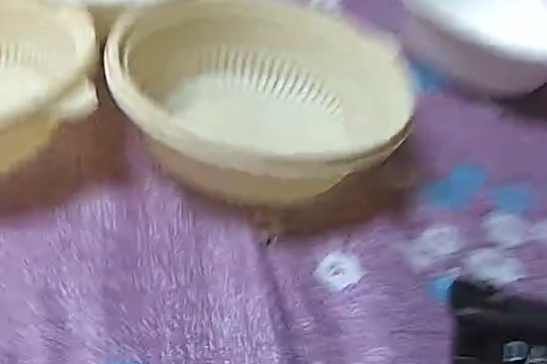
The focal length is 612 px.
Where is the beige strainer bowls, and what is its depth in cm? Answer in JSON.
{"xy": [253, 92], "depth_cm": 33.6}
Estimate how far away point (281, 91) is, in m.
0.340
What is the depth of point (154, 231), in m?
0.255
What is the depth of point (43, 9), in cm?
30.6
